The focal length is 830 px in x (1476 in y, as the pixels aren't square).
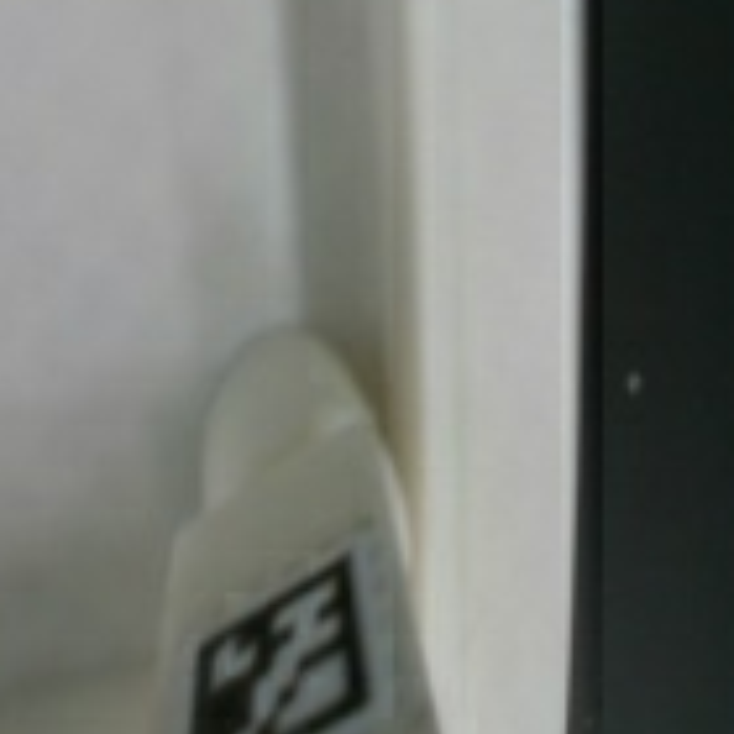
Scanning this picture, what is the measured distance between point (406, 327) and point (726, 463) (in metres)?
0.09

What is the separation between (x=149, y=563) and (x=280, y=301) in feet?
0.12

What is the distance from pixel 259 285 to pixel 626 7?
78mm

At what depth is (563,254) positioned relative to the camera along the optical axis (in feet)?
0.46

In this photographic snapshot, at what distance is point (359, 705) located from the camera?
9.7 centimetres

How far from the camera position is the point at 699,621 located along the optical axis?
7.68 inches

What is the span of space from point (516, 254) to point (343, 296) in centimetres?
3.6

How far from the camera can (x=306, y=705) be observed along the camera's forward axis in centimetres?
9.9

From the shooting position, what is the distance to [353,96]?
0.15 m

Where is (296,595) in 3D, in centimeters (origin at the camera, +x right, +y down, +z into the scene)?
(-1.0, 1.8, 11.3)

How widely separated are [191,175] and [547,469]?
69mm

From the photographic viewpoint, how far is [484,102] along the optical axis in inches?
5.19

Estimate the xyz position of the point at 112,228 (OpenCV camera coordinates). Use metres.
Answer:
(-0.045, -0.014, 0.145)

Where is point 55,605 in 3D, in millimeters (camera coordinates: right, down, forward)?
(-58, 25, 152)

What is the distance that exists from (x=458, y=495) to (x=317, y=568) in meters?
0.04

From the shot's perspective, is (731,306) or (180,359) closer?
(180,359)

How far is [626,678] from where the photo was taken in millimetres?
192

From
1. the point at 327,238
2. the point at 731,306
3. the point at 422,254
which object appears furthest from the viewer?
the point at 731,306

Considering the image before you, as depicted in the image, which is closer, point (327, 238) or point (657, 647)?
point (327, 238)

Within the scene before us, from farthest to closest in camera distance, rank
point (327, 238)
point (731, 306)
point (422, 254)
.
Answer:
point (731, 306) → point (327, 238) → point (422, 254)

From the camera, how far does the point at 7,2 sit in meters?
0.14

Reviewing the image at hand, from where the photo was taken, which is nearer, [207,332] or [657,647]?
[207,332]

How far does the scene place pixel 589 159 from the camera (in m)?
0.17
